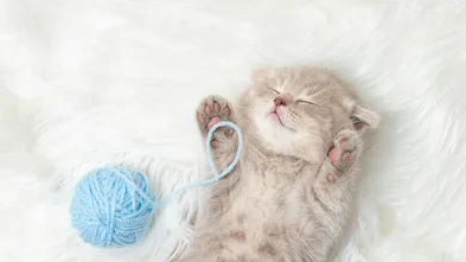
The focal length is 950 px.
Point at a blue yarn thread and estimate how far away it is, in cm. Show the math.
Position in the image: (128, 199)
Opposite edges: (74, 227), (243, 140)
Size in pixels = sqrt((243 - 74)^2 + (227 - 140)^2) = 190 px
Actual size ≈ 12.0 cm
Depth = focal length * actual size / size in pixels = 950 * 12.0 / 190 = 60.0 cm
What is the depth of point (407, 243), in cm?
60.8
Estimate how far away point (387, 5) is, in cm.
62.3
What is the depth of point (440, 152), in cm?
61.2
